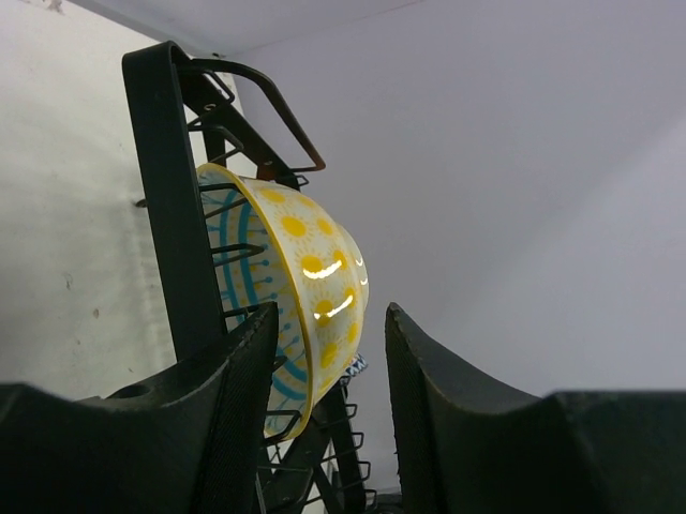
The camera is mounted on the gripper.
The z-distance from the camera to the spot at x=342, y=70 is 74 centimetres.
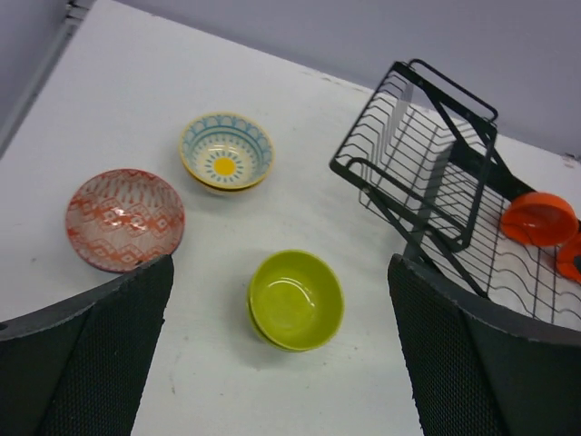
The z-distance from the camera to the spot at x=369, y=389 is 46 centimetres.
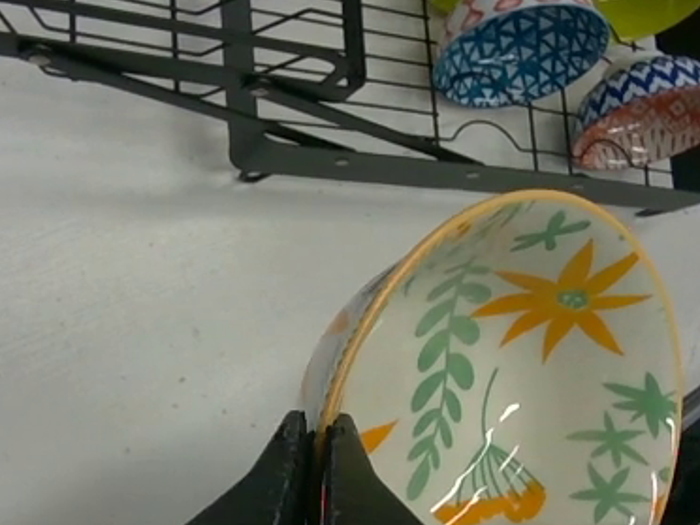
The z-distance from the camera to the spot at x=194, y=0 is 48 centimetres.
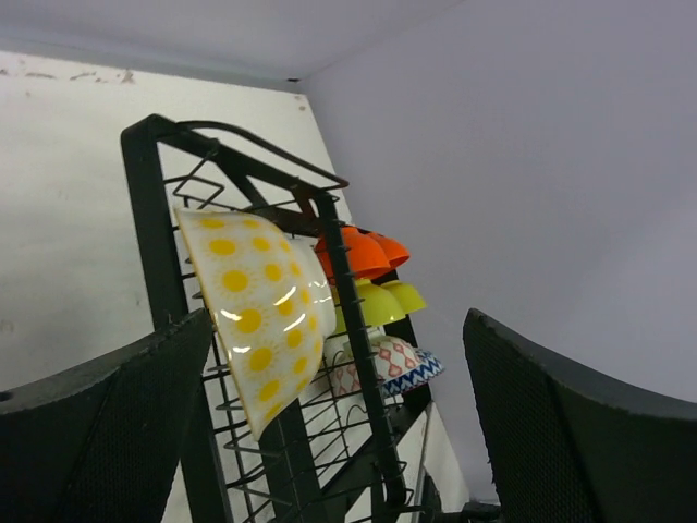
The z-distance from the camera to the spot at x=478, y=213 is 80 centimetres.
